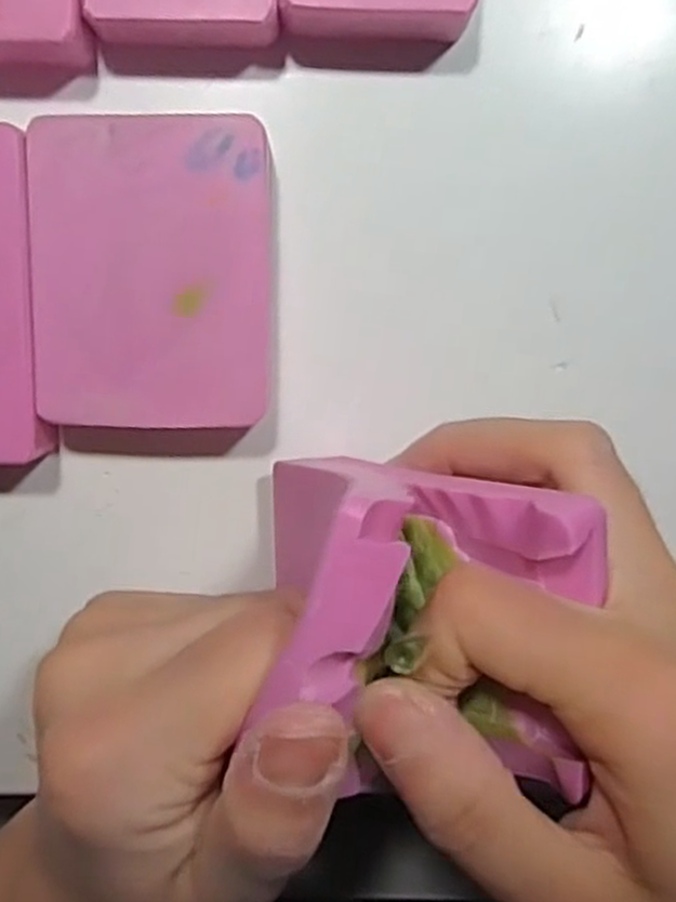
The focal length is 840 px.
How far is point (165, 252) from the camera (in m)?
0.191
